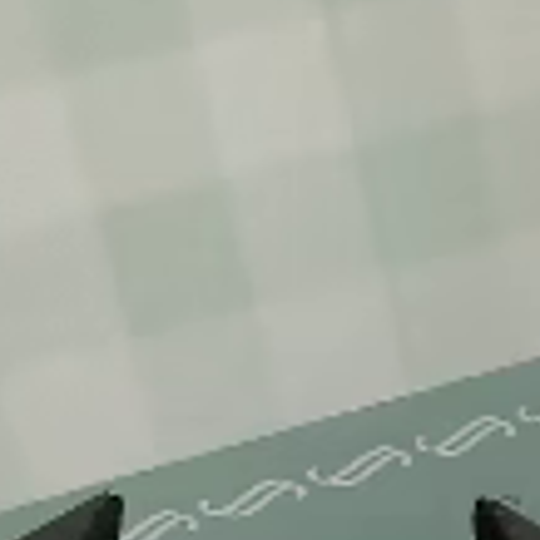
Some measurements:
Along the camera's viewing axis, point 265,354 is 35.7cm out.
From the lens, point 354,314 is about 36.0cm away.
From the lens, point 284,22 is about 35.0cm away.
